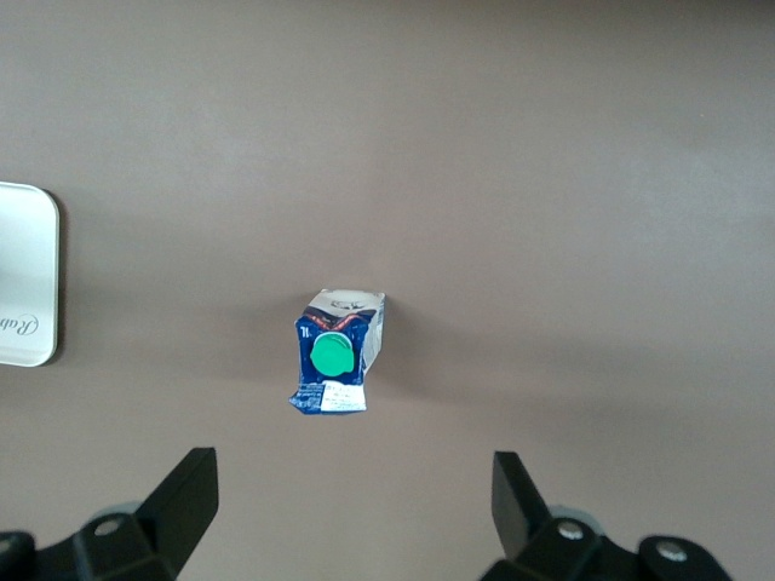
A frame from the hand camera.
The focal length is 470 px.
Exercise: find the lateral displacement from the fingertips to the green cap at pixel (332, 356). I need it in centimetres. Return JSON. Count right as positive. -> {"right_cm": -3.6}
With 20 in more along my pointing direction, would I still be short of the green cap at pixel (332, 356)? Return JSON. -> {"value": false}
